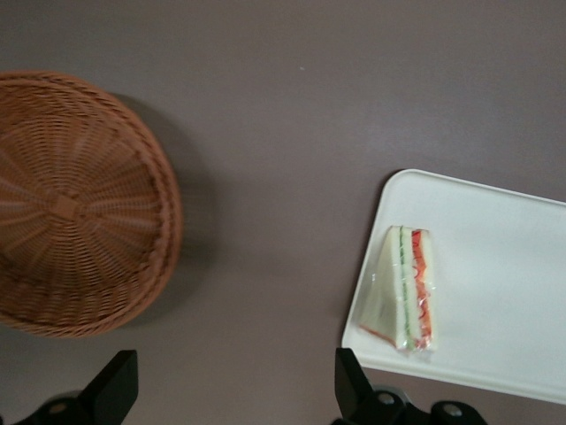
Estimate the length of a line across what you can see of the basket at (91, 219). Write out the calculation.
Real size ≈ 27.5 cm
Edges: (91, 85), (91, 334)
Apparent size = 334 - 85 = 249 px
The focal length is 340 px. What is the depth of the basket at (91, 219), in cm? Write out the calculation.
Depth = focal length · real size / apparent size = 340 · 27.5 / 249 = 37.6 cm
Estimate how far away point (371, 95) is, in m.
0.40
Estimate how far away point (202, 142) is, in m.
0.41
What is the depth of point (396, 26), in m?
0.38
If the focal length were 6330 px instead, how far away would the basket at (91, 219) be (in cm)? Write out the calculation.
Depth = focal length · real size / apparent size = 6330 · 27.5 / 249 = 699.1 cm
